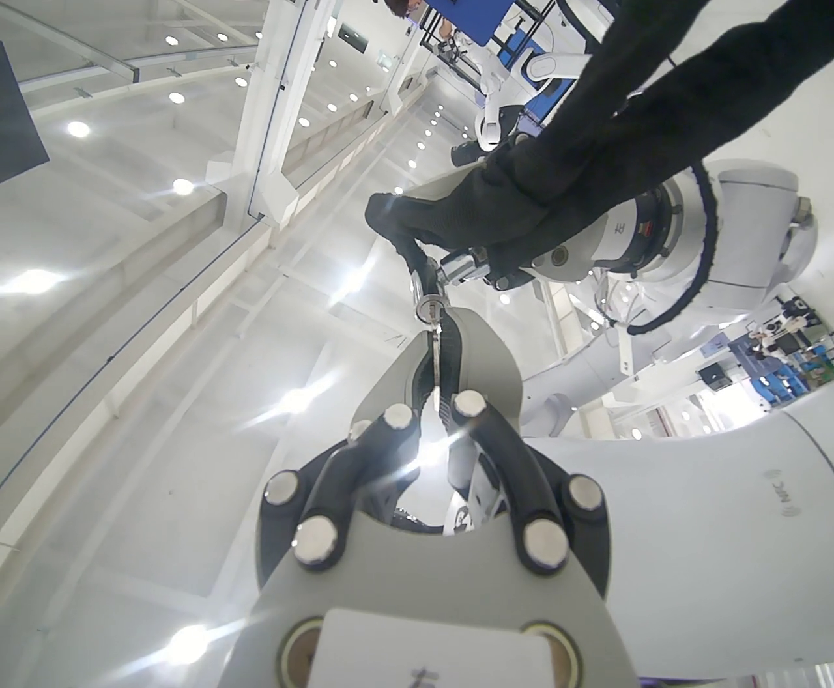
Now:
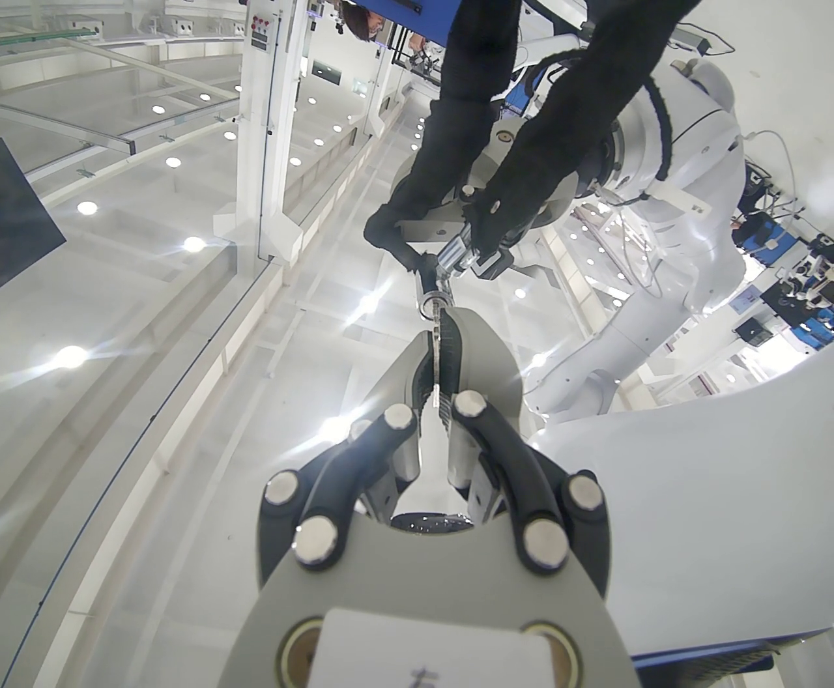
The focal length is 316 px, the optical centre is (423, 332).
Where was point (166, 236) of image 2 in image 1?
[155, 173]
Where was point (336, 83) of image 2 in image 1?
[361, 51]
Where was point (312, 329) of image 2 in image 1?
[291, 297]
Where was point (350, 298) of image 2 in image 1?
[335, 273]
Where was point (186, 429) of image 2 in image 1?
[143, 376]
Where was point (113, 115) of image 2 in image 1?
[123, 37]
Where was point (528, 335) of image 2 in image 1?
[504, 342]
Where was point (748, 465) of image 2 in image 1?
[675, 510]
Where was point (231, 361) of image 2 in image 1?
[201, 314]
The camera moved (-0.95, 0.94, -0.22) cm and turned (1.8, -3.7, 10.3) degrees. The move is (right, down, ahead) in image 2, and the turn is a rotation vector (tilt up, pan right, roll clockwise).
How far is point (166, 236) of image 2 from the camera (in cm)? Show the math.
In image 1: (155, 173)
Lens distortion: too large to triangulate
Depth ≈ 371.9 cm
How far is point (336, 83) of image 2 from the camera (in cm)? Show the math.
In image 1: (361, 51)
Lens distortion: too large to triangulate
Depth ≈ 574.4 cm
